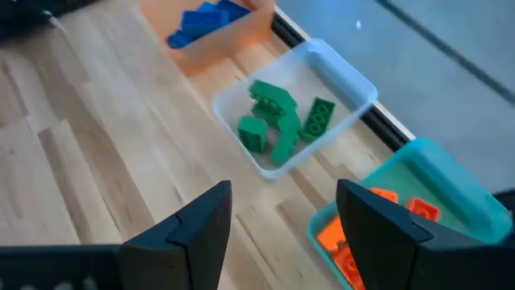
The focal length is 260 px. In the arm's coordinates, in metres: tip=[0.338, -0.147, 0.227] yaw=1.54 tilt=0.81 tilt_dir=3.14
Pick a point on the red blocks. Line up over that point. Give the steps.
Red blocks: pixel (331, 234)
Going straight down, the gripper lands at: (275, 244)
Offset right in the picture ≈ 0.063 m
Offset up in the picture ≈ 0.007 m
Picture right, in the arm's axes = (cos(yaw), sin(yaw)) = (cos(1.54), sin(1.54)) = (0.031, 1.000)
Picture up, in the arm's axes = (-sin(yaw), cos(yaw)) = (-1.000, 0.031)
Move = offset right × picture right + offset up × picture up = 0.063 × (0.031, 1.000) + 0.007 × (-1.000, 0.031) = (-0.005, 0.063) m
Target = tip + move = (0.338, -0.147) + (-0.005, 0.063) = (0.333, -0.084) m
Distance to move = √((-0.005)² + 0.063²) = 0.063 m
Lined up already (within 0.02 m)? 0.063 ≥ 0.02, so no
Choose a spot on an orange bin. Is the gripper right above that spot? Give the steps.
Orange bin: pixel (258, 28)
Going straight down, the gripper lands at: (275, 244)
Offset right in the picture ≈ -0.022 m
Offset up in the picture ≈ 0.328 m
Picture right, in the arm's axes = (cos(yaw), sin(yaw)) = (cos(1.54), sin(1.54)) = (0.031, 1.000)
Picture up, in the arm's axes = (-sin(yaw), cos(yaw)) = (-1.000, 0.031)
Move = offset right × picture right + offset up × picture up = -0.022 × (0.031, 1.000) + 0.328 × (-1.000, 0.031) = (-0.329, -0.012) m
Target = tip + move = (0.338, -0.147) + (-0.329, -0.012) = (0.009, -0.159) m
Distance to move = √((-0.329)² + (-0.012)²) = 0.329 m
Lined up (within 0.02 m)? 0.329 ≥ 0.02, so no
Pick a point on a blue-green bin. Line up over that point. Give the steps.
Blue-green bin: pixel (459, 182)
Going straight down, the gripper lands at: (275, 244)
Offset right in the picture ≈ 0.216 m
Offset up in the picture ≈ 0.064 m
Picture right, in the arm's axes = (cos(yaw), sin(yaw)) = (cos(1.54), sin(1.54)) = (0.031, 1.000)
Picture up, in the arm's axes = (-sin(yaw), cos(yaw)) = (-1.000, 0.031)
Move = offset right × picture right + offset up × picture up = 0.216 × (0.031, 1.000) + 0.064 × (-1.000, 0.031) = (-0.057, 0.218) m
Target = tip + move = (0.338, -0.147) + (-0.057, 0.218) = (0.281, 0.071) m
Distance to move = √((-0.057)² + 0.218²) = 0.225 m
Lined up already (within 0.02 m)? 0.225 ≥ 0.02, so no
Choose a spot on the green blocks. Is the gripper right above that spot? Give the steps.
Green blocks: pixel (281, 122)
Going straight down, the gripper lands at: (275, 244)
Offset right in the picture ≈ 0.009 m
Offset up in the picture ≈ 0.147 m
Picture right, in the arm's axes = (cos(yaw), sin(yaw)) = (cos(1.54), sin(1.54)) = (0.031, 1.000)
Picture up, in the arm's axes = (-sin(yaw), cos(yaw)) = (-1.000, 0.031)
Move = offset right × picture right + offset up × picture up = 0.009 × (0.031, 1.000) + 0.147 × (-1.000, 0.031) = (-0.147, 0.014) m
Target = tip + move = (0.338, -0.147) + (-0.147, 0.014) = (0.191, -0.133) m
Distance to move = √((-0.147)² + 0.014²) = 0.148 m
Lined up (within 0.02 m)? 0.148 ≥ 0.02, so no
